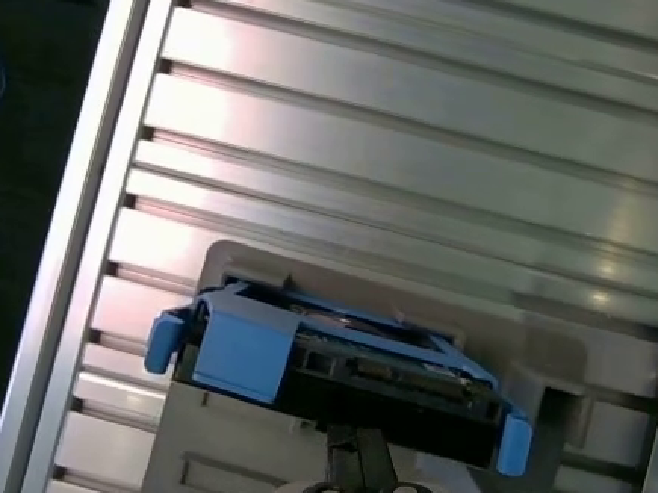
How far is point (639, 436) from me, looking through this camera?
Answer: roughly 13.3 in
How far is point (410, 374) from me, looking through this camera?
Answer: roughly 7.3 in
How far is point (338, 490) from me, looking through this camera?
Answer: roughly 4.5 in
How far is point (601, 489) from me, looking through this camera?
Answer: roughly 13.4 in
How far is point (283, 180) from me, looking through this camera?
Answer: roughly 13.2 in
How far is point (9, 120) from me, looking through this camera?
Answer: roughly 44.3 in
